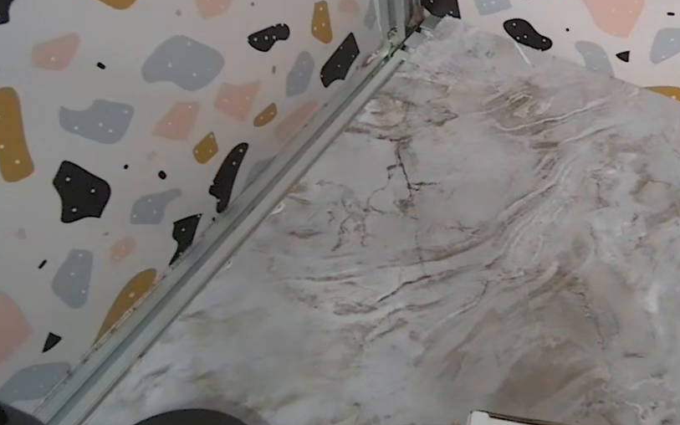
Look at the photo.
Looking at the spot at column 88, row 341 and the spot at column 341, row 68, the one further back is the spot at column 341, row 68.
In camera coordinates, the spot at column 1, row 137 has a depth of 13.4 inches.
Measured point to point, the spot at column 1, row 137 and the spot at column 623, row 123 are 16.1 inches apart.
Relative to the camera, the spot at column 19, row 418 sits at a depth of 8.0 inches.
